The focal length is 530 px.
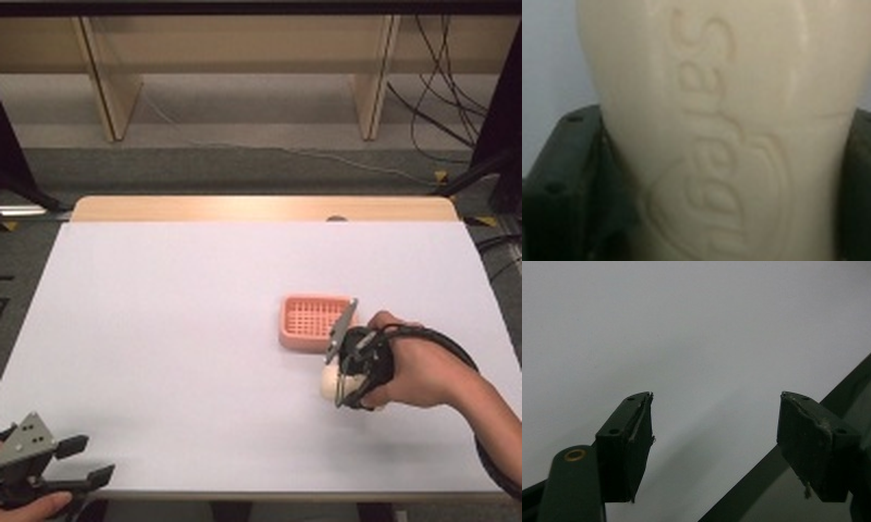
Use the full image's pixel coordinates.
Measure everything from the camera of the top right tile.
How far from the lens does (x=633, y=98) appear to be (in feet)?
0.272

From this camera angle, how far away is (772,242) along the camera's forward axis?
0.085 metres

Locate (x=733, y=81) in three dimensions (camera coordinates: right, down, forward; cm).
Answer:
(0.5, -0.7, 8.0)

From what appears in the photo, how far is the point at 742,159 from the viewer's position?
8.2 centimetres

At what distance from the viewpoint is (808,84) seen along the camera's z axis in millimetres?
81

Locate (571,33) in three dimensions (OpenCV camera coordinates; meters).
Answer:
(-0.035, -0.027, 0.146)

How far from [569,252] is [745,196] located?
1.10 inches

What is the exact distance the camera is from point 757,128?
0.267 ft

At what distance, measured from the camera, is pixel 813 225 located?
3.43 inches

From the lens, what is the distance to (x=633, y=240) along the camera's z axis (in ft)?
0.287

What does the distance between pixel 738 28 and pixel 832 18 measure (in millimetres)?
15

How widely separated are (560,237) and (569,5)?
0.090 metres

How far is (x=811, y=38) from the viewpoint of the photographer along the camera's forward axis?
80 millimetres

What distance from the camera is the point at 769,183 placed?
0.273 ft

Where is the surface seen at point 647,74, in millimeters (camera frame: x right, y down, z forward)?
(-8, -9, 81)
